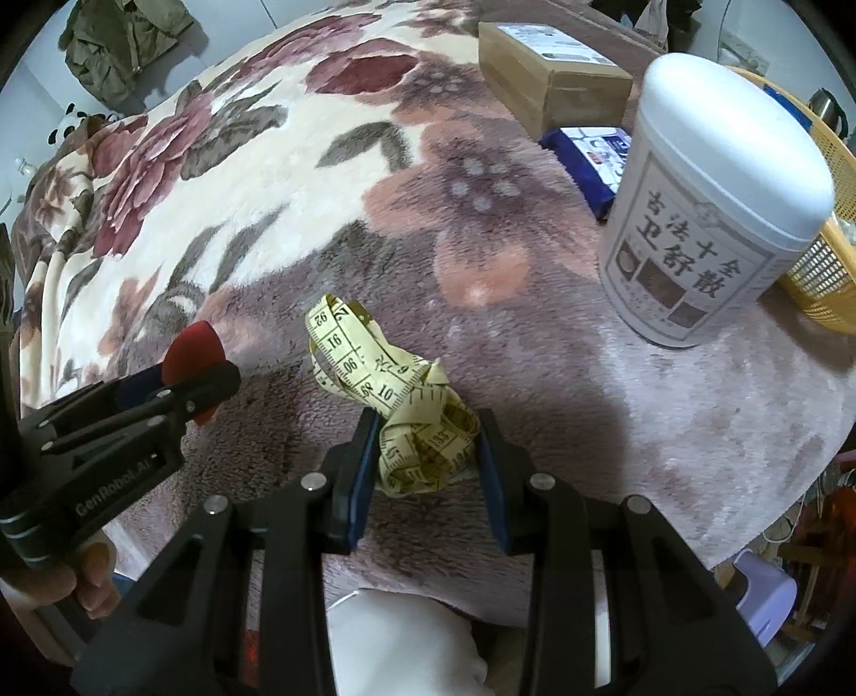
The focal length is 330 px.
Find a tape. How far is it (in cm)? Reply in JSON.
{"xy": [429, 433], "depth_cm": 9.6}
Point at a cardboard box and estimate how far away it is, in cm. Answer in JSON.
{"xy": [551, 81], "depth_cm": 17.6}
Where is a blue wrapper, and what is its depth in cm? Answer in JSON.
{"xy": [593, 156], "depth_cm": 19.4}
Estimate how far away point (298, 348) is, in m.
0.224
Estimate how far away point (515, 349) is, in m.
0.173
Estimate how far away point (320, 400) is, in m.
0.194
